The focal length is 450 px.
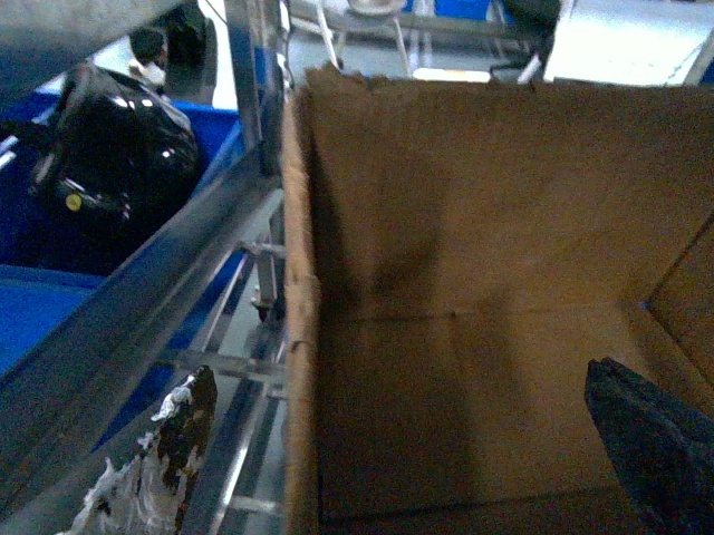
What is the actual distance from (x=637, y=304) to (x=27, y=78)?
510 millimetres

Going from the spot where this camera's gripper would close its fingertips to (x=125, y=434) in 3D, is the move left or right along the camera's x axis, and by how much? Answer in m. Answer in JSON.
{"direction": "left", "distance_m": 0.050}

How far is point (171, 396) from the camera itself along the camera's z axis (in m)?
0.09

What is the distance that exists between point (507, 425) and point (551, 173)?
0.18m

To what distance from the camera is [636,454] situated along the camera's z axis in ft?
0.29

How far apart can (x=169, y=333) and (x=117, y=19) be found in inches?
11.42

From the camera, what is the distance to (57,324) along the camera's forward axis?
13.20 inches

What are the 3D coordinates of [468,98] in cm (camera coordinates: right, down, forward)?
(5.6, -10.0, 25.2)

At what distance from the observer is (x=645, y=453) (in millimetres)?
84

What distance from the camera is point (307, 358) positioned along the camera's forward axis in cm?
13.3

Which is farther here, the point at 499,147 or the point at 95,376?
the point at 95,376

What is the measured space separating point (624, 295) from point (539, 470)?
7.30 inches

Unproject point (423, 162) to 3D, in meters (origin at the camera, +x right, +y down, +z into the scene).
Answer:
(0.034, -0.071, 0.276)

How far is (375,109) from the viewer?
9.86 inches

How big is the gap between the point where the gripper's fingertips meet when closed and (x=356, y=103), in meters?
0.19

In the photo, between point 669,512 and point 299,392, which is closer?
point 669,512

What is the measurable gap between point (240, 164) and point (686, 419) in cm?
71.7

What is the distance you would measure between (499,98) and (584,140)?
0.07 meters

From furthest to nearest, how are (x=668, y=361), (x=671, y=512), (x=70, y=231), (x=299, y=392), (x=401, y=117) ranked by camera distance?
(x=70, y=231) > (x=668, y=361) > (x=401, y=117) > (x=299, y=392) > (x=671, y=512)

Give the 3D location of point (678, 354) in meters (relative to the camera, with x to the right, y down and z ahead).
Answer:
(0.257, 0.064, 0.372)

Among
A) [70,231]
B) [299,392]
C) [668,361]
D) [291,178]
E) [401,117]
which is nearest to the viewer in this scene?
[299,392]

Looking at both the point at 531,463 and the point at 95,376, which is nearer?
the point at 531,463

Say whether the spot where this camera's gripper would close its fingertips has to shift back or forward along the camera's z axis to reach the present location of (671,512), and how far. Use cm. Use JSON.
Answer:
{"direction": "back", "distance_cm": 2.3}

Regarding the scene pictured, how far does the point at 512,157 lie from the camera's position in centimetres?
28.1

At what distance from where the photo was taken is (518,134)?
0.887ft

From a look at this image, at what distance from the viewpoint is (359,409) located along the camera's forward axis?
32.5cm

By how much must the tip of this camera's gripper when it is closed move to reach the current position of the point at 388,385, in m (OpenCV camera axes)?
(0.007, 0.058, 0.238)
